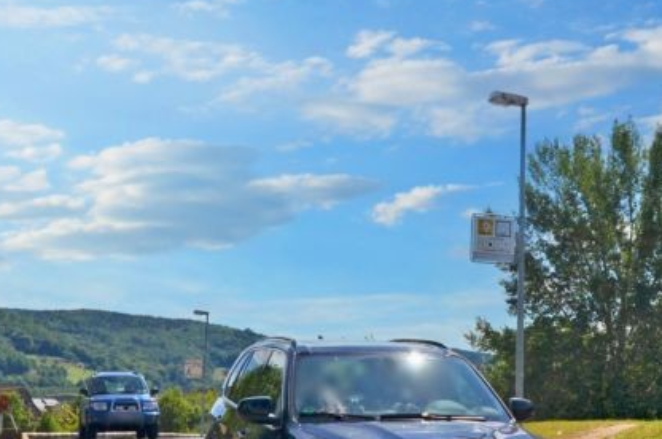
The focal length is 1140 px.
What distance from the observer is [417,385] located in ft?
25.6

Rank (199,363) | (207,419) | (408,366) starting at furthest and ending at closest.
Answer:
(199,363) > (207,419) > (408,366)

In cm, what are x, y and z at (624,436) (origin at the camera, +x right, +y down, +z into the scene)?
(564, 418, 2143)

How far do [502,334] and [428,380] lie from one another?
168 feet

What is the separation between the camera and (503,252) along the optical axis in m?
28.0

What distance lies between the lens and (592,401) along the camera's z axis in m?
53.4

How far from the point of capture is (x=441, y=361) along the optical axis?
27.0ft

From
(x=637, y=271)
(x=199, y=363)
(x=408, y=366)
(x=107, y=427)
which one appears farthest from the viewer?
(x=199, y=363)

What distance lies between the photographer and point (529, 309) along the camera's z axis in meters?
58.1

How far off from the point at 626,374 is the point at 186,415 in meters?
31.1

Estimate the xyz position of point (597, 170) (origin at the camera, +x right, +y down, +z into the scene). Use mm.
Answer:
(13204, -2421, 55702)

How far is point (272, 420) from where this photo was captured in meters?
7.67

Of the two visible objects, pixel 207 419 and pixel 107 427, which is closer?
pixel 207 419

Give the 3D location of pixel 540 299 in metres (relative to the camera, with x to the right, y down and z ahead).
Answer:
(10.71, 4.11, 57.68)

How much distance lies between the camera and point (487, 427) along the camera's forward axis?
7.30 metres

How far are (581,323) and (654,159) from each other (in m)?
9.06

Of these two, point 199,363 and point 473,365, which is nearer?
point 473,365

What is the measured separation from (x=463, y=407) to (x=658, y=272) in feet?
166

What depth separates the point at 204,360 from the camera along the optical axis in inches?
2760

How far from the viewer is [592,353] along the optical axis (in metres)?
56.1

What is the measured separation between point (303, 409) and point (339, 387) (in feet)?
1.01

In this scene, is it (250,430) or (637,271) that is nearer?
(250,430)

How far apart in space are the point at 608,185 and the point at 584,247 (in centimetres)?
336
